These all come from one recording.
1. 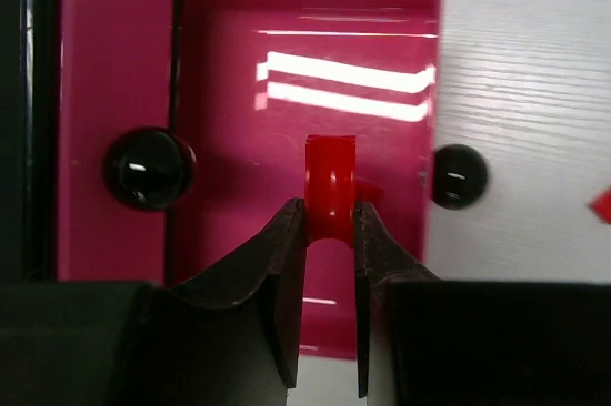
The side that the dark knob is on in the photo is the left.
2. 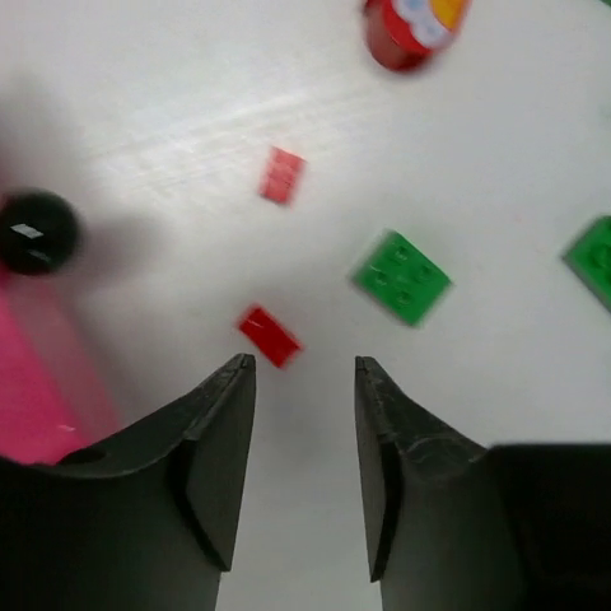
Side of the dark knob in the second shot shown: left.
